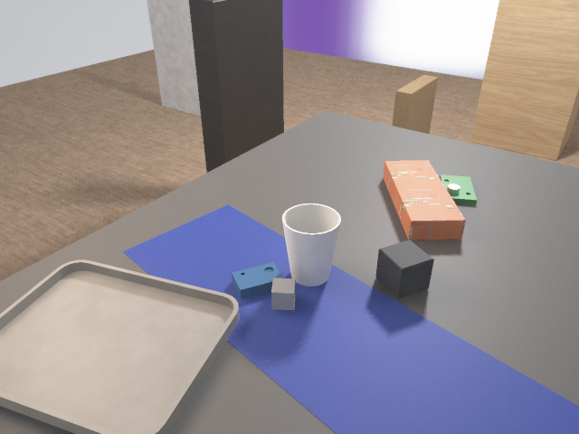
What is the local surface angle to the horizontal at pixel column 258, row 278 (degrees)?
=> 0°
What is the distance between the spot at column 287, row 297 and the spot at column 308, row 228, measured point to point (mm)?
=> 129 mm
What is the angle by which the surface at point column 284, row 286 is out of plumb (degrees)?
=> 90°
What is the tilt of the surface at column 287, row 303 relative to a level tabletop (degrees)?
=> 90°
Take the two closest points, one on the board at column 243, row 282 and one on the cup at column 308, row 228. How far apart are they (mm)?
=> 18 mm
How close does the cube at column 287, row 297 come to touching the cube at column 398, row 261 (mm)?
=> 132 mm
